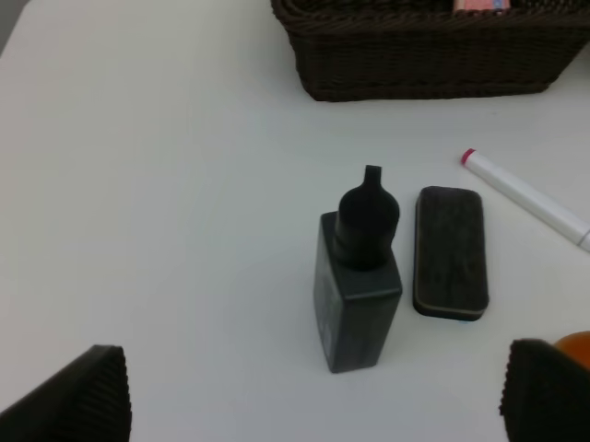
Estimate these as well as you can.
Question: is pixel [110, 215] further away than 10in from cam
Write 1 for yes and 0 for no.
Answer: 1

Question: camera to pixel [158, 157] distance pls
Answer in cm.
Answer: 49.4cm or so.

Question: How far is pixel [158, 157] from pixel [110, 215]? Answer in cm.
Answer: Roughly 6.9cm in a straight line.

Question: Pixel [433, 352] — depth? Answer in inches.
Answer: Close to 15.4in.

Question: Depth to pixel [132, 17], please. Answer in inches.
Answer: Looks like 24.2in.

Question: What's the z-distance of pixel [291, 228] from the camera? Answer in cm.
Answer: Depth: 45.1cm.

